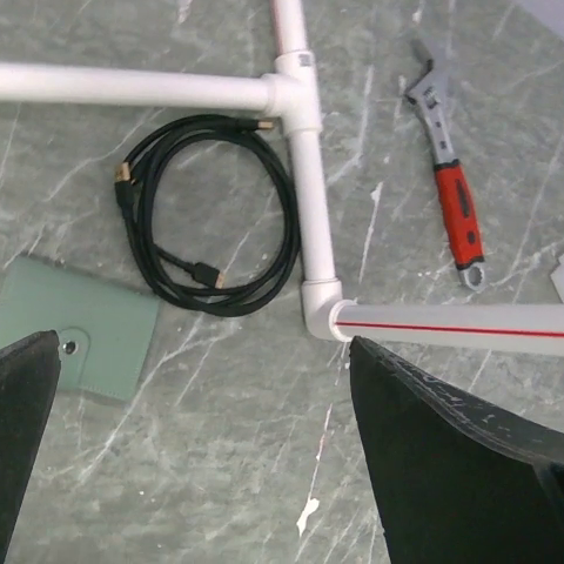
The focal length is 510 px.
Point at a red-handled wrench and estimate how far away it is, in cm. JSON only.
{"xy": [427, 94], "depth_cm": 49.8}
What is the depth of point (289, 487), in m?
0.432
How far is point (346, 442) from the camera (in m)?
0.456
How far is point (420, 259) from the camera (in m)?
0.500
